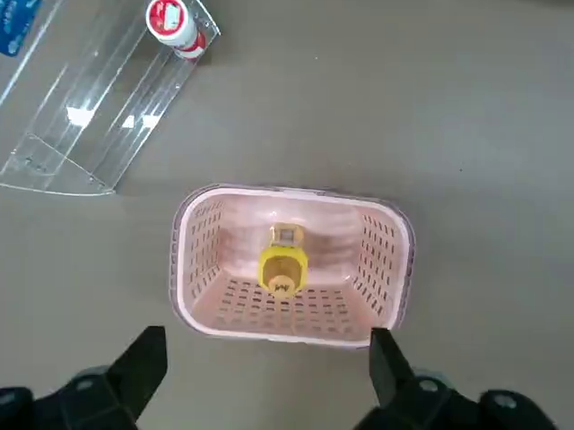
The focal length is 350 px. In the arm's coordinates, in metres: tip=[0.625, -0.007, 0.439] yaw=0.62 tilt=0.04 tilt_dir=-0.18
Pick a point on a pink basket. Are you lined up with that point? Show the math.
Pink basket: at (360, 239)
Going straight down, the gripper lands at: (280, 210)
Offset right in the picture: about 0.133 m
Offset up in the picture: about -0.049 m
Picture right, in the arm's axes = (cos(yaw), sin(yaw)) = (cos(0.62), sin(0.62)) = (0.814, 0.581)
Picture up, in the arm's axes = (-sin(yaw), cos(yaw)) = (-0.581, 0.814)
Move = offset right * picture right + offset up * picture up = 0.133 * (0.814, 0.581) + (-0.049) * (-0.581, 0.814) = (0.137, 0.037) m
New position = tip + move = (0.625, -0.007) + (0.137, 0.037) = (0.762, 0.030) m
Length of the move = sqrt(0.137^2 + 0.037^2) = 0.142 m
Lined up (within 0.02 m)? 0.142 >= 0.02, so no
